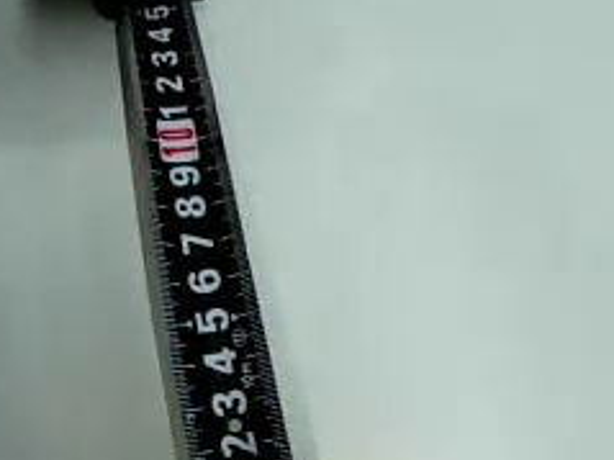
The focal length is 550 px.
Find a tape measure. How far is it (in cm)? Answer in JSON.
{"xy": [219, 371], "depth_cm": 11.4}
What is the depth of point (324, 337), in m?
0.140
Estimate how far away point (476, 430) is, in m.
0.131
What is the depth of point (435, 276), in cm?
14.4
